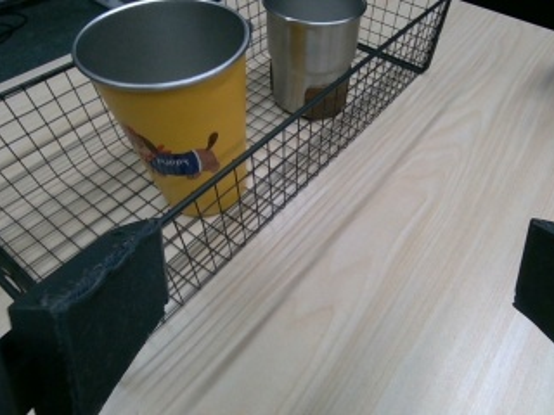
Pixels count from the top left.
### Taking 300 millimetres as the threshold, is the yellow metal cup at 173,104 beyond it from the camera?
no

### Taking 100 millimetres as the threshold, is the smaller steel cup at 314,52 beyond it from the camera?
yes

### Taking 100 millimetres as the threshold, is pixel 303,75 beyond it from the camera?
yes

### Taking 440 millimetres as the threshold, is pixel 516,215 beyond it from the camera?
no

